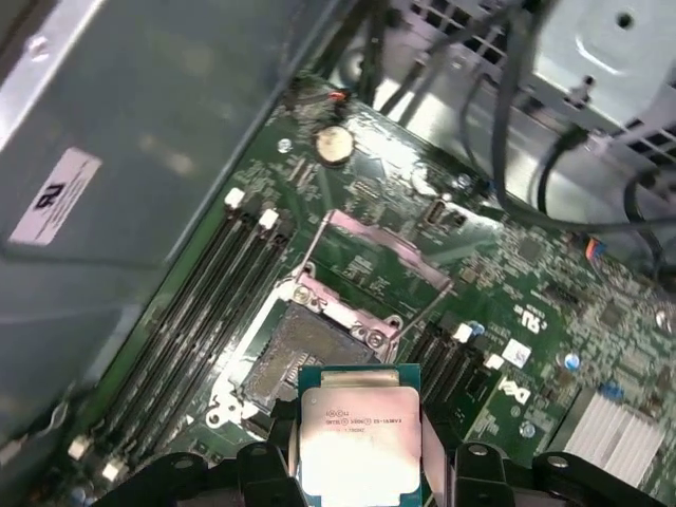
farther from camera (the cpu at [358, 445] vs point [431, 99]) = point [431, 99]
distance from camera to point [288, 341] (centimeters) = 23
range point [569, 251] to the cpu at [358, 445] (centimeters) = 17
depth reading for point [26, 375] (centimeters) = 16
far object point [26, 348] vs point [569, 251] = point [569, 251]
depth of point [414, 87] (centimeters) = 25
